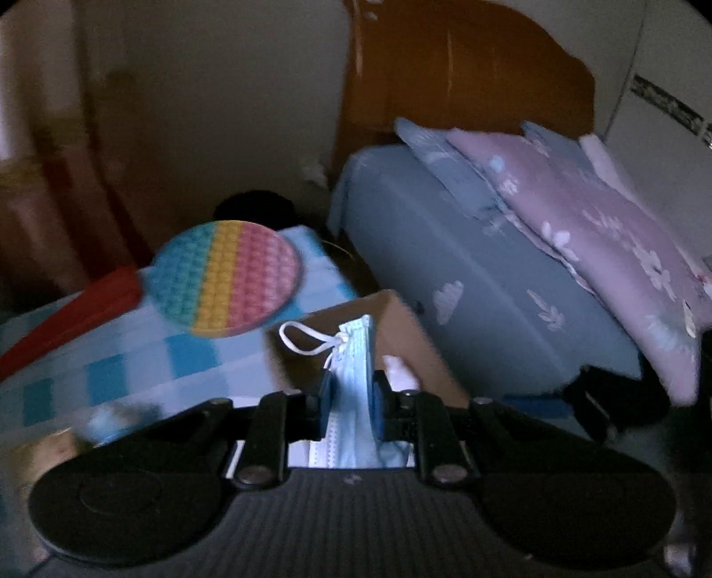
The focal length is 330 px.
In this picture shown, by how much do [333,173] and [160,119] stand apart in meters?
0.614

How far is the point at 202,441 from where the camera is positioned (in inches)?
2.79

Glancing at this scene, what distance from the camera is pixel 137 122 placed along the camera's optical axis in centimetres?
68.0

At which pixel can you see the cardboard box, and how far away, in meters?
(418, 338), 0.301 meters

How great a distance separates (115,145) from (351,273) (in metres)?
0.822

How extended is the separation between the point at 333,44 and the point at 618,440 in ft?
3.606

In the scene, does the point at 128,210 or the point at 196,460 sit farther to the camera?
the point at 128,210

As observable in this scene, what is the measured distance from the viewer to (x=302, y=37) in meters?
0.741

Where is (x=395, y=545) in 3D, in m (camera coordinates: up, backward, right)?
(-0.036, -0.039, 0.006)

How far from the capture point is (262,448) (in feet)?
0.217

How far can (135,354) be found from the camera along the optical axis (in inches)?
11.93

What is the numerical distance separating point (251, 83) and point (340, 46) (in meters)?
0.294

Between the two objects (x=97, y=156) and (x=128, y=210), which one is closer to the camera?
(x=97, y=156)

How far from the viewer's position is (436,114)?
980 millimetres

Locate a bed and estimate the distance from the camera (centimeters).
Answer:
(490, 276), 64.6 centimeters

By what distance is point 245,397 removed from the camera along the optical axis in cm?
29.6

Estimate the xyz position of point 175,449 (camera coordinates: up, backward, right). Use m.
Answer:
(-0.036, -0.065, -0.042)

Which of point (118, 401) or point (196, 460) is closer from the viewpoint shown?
point (196, 460)

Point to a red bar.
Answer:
(67, 320)

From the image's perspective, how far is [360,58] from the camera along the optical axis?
75.5 centimetres
